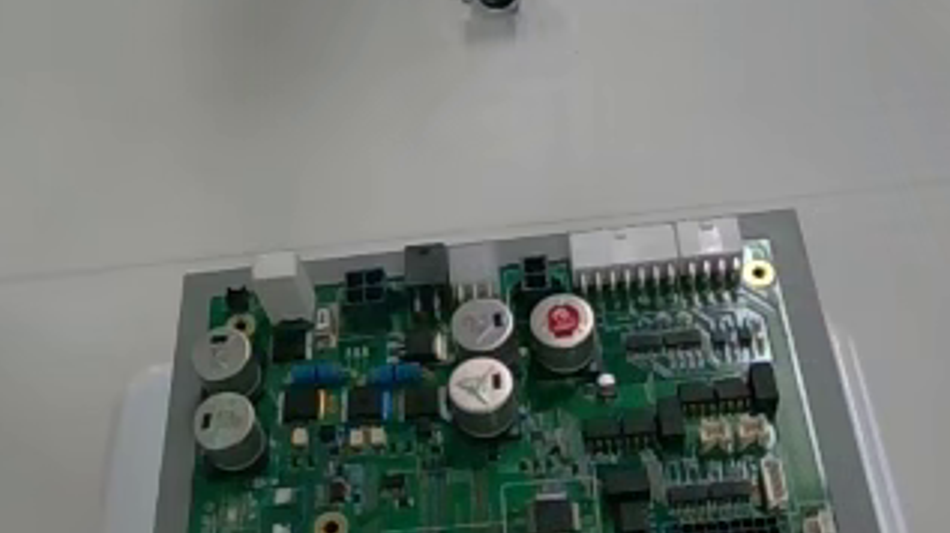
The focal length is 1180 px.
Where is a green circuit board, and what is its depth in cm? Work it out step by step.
Location: (675, 519)
Opposite edges: (189, 511), (823, 477)
Apparent span = √((823 - 189)² + (511 - 477)²) = 635 px
Actual span ≈ 16.9 cm
Depth = focal length · actual span / apparent span = 1180 · 16.9 / 635 = 31.4 cm
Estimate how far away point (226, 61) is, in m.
0.66
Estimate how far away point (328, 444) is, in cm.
33.1
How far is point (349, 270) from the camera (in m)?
0.35
